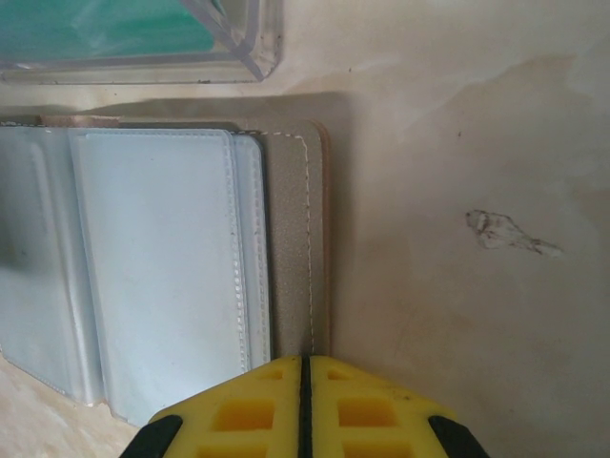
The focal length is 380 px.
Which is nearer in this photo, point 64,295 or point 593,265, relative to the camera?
point 593,265

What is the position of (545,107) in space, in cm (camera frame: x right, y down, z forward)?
(4.0, -2.1, 6.2)

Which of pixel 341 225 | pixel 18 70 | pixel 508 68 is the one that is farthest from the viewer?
pixel 18 70

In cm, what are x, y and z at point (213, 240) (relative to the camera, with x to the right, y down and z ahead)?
(-2.2, 0.2, 9.0)

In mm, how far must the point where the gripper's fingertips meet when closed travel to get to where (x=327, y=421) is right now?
31

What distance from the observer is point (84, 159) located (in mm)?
104

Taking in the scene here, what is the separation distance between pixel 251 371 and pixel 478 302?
1.94 inches

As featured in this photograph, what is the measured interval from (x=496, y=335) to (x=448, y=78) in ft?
0.165

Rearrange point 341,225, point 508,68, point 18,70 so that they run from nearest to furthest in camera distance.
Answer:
point 508,68
point 341,225
point 18,70

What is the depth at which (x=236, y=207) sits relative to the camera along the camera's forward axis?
0.277 feet

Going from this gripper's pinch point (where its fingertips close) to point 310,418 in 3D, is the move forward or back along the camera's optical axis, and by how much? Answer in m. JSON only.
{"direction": "back", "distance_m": 0.029}

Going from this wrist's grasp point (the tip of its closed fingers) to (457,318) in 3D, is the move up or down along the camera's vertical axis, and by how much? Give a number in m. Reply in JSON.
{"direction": "up", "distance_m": 0.018}

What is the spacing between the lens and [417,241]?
0.077 metres

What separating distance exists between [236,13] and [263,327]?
6.8 centimetres

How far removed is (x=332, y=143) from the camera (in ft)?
0.262

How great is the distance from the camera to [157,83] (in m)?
0.097

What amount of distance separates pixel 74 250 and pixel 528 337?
0.124 meters

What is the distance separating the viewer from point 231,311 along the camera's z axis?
3.67 inches

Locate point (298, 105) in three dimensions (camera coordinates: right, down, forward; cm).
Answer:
(-0.1, -2.8, 8.1)

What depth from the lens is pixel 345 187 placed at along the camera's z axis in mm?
81

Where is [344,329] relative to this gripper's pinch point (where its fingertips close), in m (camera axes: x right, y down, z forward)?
(0.009, -0.012, -0.004)

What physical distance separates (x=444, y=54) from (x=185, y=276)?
0.077 metres

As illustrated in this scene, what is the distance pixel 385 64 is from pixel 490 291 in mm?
49

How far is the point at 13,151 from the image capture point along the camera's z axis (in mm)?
117

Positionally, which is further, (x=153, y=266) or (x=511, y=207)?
(x=153, y=266)

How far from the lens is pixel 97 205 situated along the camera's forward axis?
106 millimetres

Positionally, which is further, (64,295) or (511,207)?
(64,295)
